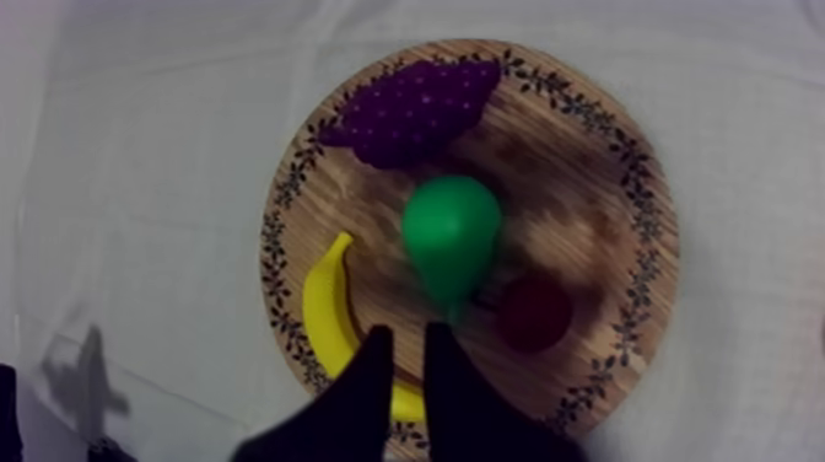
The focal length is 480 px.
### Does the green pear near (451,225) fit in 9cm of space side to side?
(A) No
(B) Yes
(B)

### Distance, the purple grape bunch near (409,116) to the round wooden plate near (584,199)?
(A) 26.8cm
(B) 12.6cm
(B)

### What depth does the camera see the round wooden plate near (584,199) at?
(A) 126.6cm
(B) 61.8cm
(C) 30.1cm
(C)

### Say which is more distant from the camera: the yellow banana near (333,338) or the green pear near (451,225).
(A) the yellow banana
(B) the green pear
(A)

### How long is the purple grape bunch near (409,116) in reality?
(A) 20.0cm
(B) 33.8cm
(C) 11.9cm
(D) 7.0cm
(C)

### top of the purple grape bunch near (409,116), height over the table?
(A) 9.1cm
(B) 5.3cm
(B)

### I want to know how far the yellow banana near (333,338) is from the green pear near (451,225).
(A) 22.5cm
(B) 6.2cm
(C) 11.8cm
(C)

